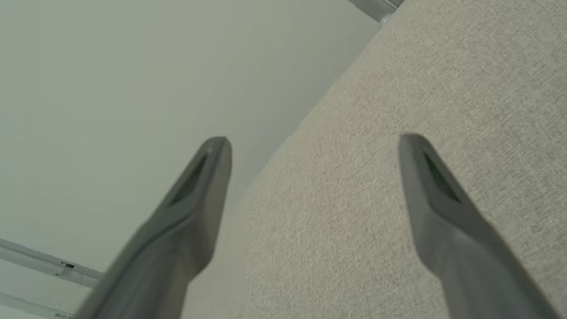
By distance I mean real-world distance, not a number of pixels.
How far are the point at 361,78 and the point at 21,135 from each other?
2.642 feet

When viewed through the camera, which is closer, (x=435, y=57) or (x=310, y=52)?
(x=435, y=57)

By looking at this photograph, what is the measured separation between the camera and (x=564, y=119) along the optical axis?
0.630 ft

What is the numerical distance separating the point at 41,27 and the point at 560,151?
83.2 centimetres

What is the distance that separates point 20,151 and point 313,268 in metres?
0.856

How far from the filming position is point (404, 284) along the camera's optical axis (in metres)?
0.240

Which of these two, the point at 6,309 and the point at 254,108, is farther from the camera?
the point at 6,309

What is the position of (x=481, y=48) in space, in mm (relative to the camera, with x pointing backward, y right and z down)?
(-262, 129, -72)

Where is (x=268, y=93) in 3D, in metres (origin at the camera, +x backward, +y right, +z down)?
(-0.837, -0.029, -0.131)

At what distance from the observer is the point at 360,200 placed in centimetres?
30.6

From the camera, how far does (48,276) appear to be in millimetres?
1163

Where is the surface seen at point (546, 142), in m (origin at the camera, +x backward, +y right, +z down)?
(-0.196, 0.126, -0.008)

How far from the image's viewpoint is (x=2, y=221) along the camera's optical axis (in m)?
1.070

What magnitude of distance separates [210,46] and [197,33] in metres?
0.033

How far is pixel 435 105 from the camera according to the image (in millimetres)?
278

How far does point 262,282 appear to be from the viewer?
38.8cm

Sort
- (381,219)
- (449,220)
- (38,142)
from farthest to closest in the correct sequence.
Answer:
(38,142) → (381,219) → (449,220)

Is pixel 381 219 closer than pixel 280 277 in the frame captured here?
Yes

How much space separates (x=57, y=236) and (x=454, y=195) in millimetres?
1199

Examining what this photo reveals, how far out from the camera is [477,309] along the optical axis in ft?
0.225

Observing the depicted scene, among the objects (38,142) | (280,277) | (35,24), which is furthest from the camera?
(38,142)

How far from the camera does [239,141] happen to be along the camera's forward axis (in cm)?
90.7

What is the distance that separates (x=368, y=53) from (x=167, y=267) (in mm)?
393
